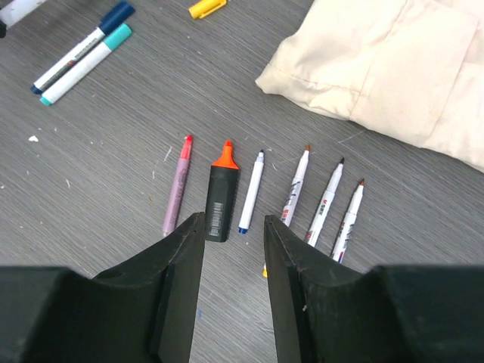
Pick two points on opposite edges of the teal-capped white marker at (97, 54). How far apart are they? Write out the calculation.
Actual size ≈ 12.3 cm
Edges: (43, 102), (129, 27)
Size in the image = √((129 − 43)² + (102 − 27)²) = 114 px
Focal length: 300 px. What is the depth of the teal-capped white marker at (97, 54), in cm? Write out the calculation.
Distance = focal length × actual size ÷ size in the image = 300 × 12.3 ÷ 114 = 32.4 cm
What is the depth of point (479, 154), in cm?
25.0
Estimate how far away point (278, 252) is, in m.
0.094
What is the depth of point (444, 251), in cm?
28.1
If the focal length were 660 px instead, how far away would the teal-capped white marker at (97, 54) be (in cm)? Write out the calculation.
Distance = focal length × actual size ÷ size in the image = 660 × 12.3 ÷ 114 = 71.2 cm
